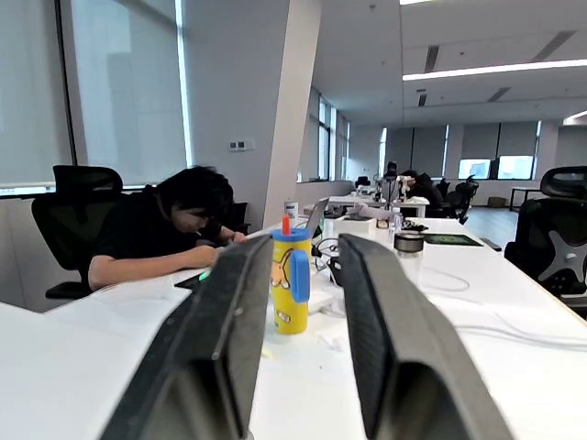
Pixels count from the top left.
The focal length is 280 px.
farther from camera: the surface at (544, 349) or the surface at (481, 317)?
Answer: The surface at (481, 317) lies farther out.
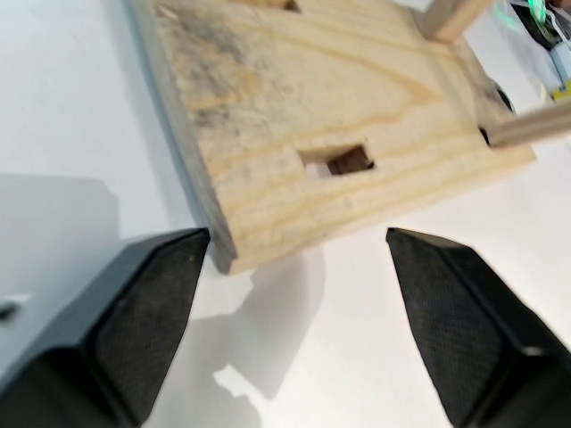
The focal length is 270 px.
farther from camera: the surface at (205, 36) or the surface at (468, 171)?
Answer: The surface at (468, 171) lies farther out.
